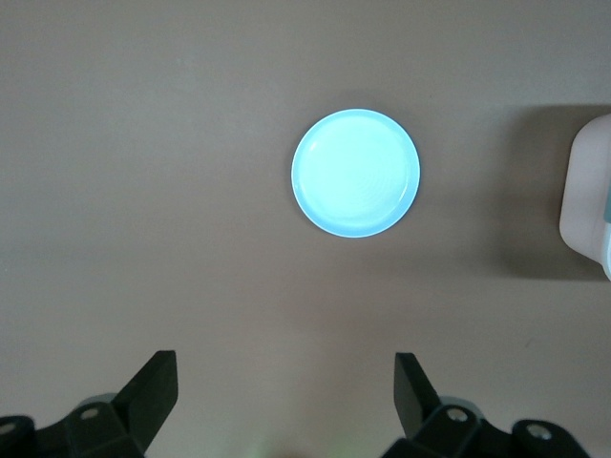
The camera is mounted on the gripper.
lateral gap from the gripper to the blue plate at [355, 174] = Right by 79 mm.
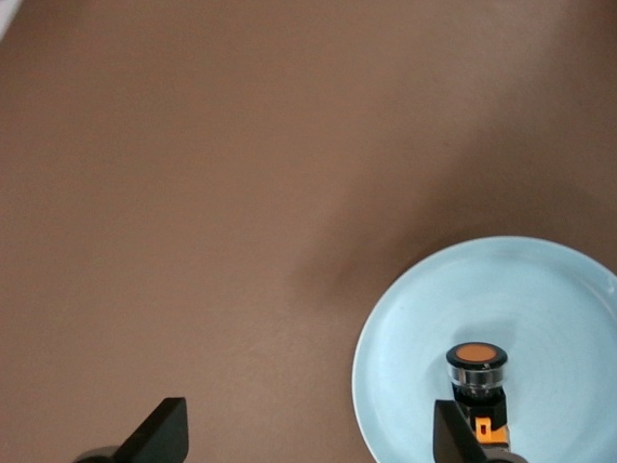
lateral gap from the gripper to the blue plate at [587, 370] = Right by 166 mm.
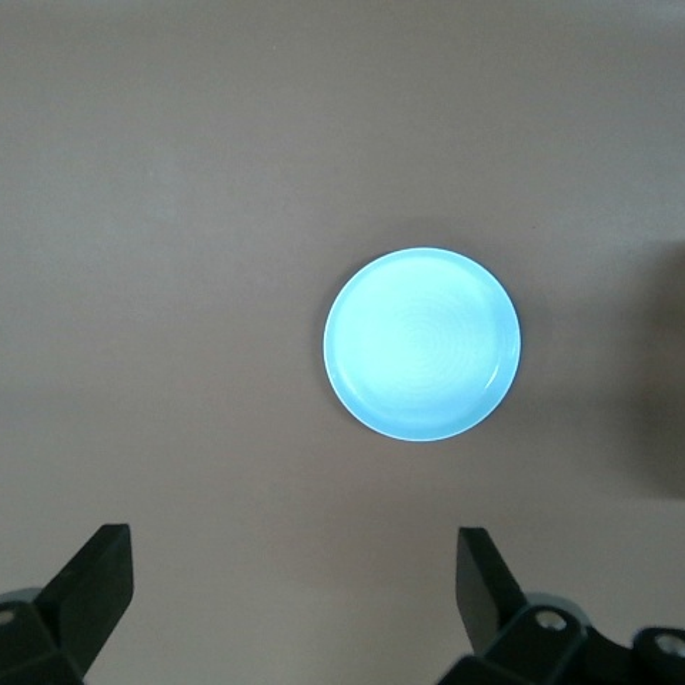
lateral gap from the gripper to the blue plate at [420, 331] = Right by 98 mm.
